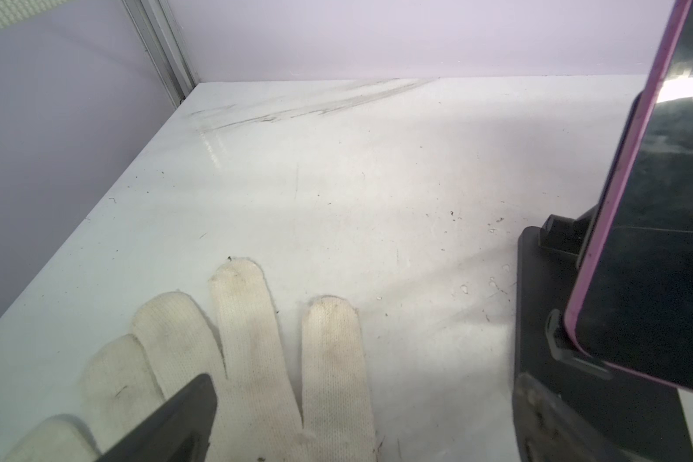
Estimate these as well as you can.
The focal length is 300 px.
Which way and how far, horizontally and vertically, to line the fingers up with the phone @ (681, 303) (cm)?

Roughly 10.6 cm right and 2.0 cm up.

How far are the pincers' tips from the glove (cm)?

Something like 6.9 cm.

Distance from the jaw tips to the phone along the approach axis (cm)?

1.5 cm in the pointing direction.

